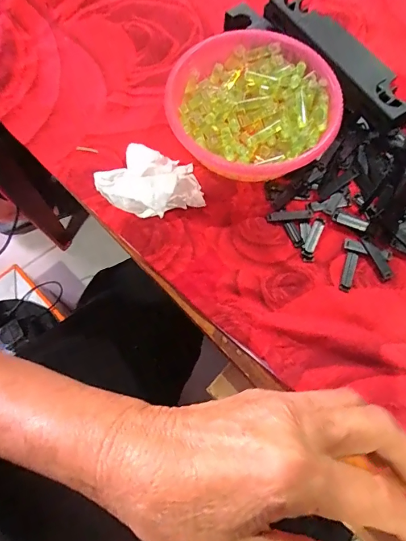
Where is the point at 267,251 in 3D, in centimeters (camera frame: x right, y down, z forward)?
(6.2, -1.8, 38.1)

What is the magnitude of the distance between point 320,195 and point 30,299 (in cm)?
56.6

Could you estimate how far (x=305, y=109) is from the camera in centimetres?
39.6

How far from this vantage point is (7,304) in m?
0.725

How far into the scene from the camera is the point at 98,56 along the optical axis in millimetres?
444

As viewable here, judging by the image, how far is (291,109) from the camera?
39.9cm

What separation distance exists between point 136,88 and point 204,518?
0.428m

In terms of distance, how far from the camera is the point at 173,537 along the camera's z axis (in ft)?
0.545

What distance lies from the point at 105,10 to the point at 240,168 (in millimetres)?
300

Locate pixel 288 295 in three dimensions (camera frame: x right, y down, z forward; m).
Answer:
(0.080, 0.023, 0.367)

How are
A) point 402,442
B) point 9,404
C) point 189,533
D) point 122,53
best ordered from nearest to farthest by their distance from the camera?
point 189,533 < point 402,442 < point 9,404 < point 122,53

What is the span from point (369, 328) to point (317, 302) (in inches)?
2.00

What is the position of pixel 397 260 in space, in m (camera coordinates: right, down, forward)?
(0.189, -0.010, 0.381)

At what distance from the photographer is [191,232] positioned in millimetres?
386

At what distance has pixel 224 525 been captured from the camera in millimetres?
162

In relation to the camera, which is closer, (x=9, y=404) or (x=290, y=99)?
(x=9, y=404)

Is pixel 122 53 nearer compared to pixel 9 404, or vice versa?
pixel 9 404

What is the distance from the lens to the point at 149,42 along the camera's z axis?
1.504 ft

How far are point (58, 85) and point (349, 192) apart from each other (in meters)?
0.340

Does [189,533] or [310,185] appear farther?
[310,185]

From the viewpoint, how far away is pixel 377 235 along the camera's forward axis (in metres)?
0.385

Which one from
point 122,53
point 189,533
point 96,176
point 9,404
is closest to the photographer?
point 189,533

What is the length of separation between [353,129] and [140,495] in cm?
38.6
